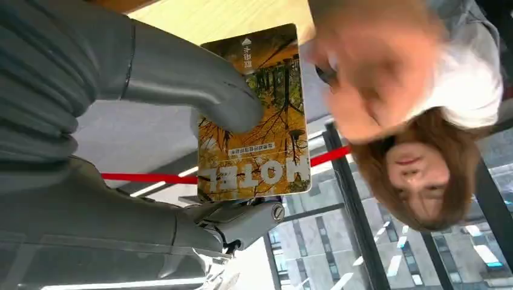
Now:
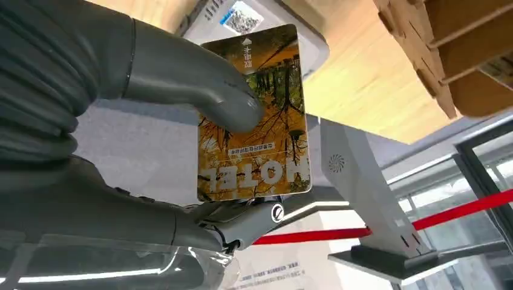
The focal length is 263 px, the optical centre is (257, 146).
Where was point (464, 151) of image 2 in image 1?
[330, 129]
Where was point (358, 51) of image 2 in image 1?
out of view
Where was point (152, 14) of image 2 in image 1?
out of view
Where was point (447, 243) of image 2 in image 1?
[309, 204]
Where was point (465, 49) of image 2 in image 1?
out of view
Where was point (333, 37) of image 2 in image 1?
out of view
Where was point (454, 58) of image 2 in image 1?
out of view
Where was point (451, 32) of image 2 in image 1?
out of view
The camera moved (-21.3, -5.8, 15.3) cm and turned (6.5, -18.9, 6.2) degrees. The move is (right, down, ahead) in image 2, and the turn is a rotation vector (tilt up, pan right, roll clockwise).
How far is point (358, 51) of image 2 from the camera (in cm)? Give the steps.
In image 1: out of view, so can't triangulate
Depth by eye ~ 28.2 cm
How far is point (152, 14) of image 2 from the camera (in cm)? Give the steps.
In image 1: out of view, so can't triangulate
Depth by eye ~ 19.7 cm
